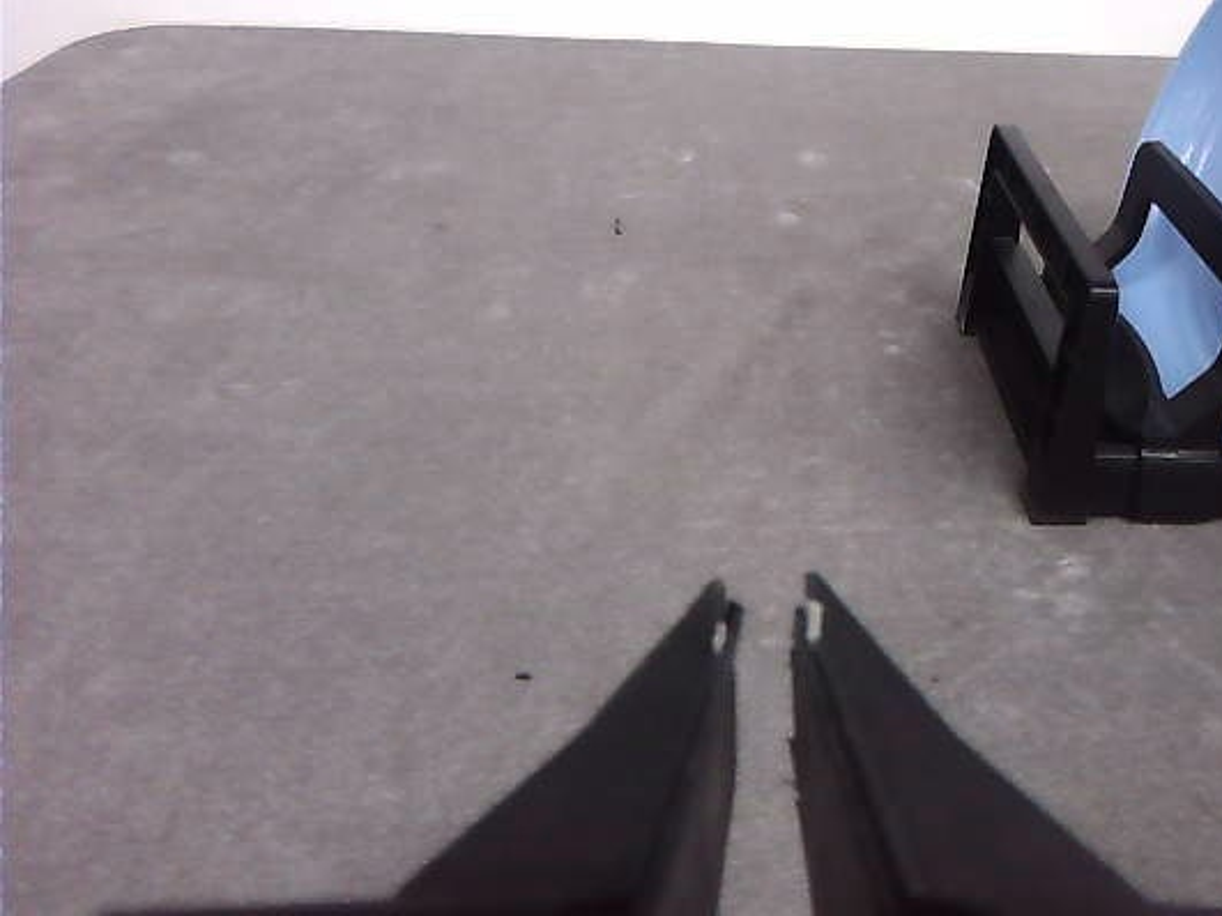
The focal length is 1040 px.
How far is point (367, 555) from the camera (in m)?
0.289
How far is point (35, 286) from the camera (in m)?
0.403
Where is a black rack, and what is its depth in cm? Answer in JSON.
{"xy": [1112, 449], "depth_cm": 30.9}
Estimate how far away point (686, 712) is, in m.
0.093
